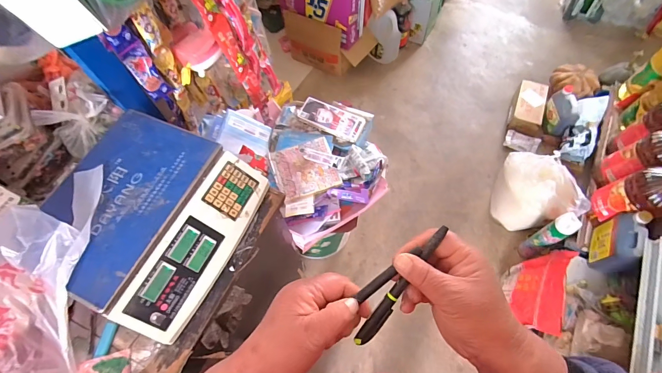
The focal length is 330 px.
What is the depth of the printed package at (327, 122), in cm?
109.2
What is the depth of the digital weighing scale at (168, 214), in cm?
60.8
